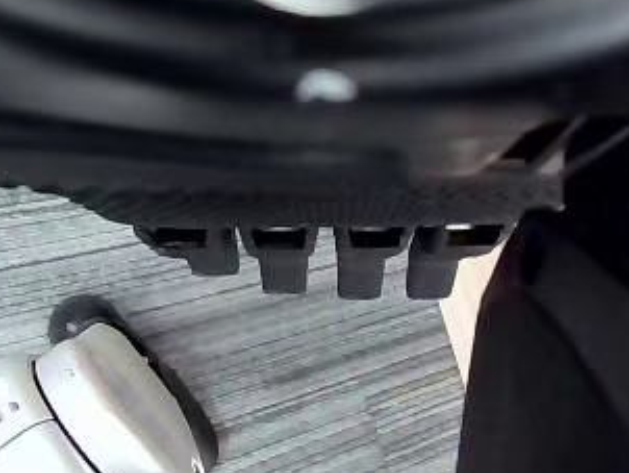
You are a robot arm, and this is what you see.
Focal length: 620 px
the spot at pixel x=413, y=442 distance to camera (cm) = 64
the spot at pixel x=411, y=388 distance from viewpoint (cm) = 65
closer one (the spot at pixel x=605, y=359, the spot at pixel x=330, y=186) = spot at pixel x=605, y=359
the spot at pixel x=238, y=340 depth value (cm) = 60
straight-line distance the spot at pixel x=330, y=186 to the spot at pixel x=411, y=388 (cm) = 62
the spot at pixel x=605, y=359–the spot at pixel x=238, y=340 distance (cm) = 57
the spot at pixel x=550, y=223 camera depth (cm) = 6
